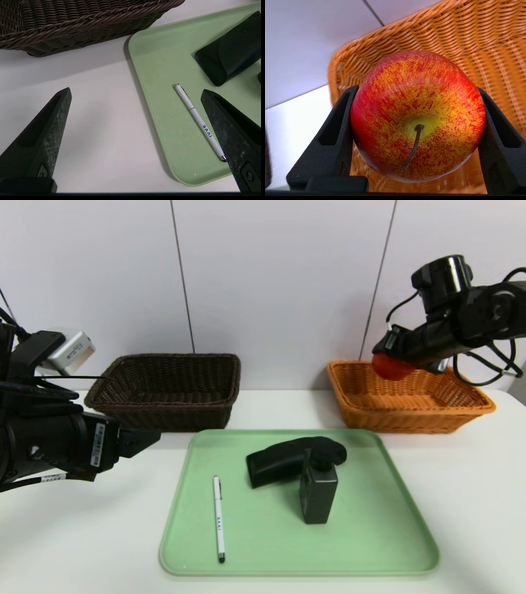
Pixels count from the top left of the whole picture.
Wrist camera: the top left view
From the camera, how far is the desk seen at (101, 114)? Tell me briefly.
Depth: 28.6 centimeters.
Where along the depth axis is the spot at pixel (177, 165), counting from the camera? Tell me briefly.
Approximately 26.7 centimeters.
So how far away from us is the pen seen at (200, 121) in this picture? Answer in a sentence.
That's 28.2 centimeters.
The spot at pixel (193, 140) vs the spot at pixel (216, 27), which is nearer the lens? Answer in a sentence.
The spot at pixel (193, 140) is nearer.
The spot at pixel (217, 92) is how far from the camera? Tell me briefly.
30.5 centimeters from the camera.
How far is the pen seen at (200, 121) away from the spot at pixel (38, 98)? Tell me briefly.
26.9 centimeters
